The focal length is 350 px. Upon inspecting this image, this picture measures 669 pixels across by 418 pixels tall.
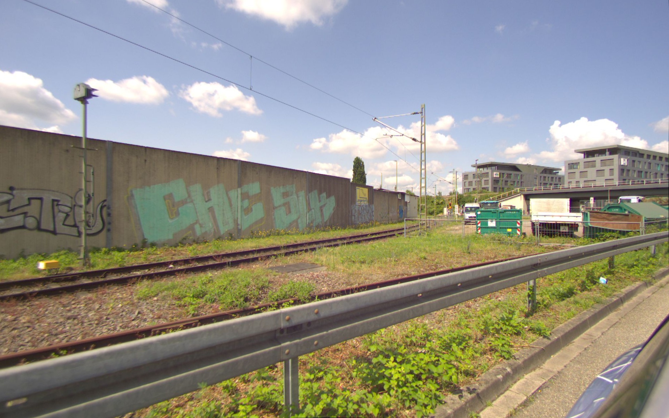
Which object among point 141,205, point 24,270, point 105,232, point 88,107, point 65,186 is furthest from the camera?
point 141,205

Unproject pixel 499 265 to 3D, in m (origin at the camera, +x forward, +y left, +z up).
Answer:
(10.42, -5.11, -1.74)

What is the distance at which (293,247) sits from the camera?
15.5 meters

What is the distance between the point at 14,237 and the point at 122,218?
10.3 ft

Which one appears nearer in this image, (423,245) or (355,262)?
(355,262)

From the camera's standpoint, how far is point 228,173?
17247 millimetres

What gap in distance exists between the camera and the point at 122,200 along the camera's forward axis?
13.3 metres

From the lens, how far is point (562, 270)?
30.0ft

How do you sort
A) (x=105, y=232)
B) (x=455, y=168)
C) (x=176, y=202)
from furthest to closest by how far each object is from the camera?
(x=455, y=168)
(x=176, y=202)
(x=105, y=232)

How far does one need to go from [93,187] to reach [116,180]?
317cm

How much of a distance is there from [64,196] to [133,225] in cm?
246

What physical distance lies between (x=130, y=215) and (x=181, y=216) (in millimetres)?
2099

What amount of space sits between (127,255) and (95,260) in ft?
2.76

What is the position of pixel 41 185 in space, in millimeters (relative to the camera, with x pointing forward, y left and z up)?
(11328, 9450, 618)

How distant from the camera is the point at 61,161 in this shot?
38.7 feet

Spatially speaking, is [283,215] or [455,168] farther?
[455,168]

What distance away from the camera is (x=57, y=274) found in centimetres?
900

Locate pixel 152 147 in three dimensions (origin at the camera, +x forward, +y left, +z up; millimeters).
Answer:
(14197, 7282, 2285)

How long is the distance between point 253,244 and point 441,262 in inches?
327

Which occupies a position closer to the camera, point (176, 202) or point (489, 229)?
point (176, 202)

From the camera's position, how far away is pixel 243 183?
1800 centimetres

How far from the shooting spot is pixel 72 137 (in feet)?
39.3

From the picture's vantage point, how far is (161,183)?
14.6 meters
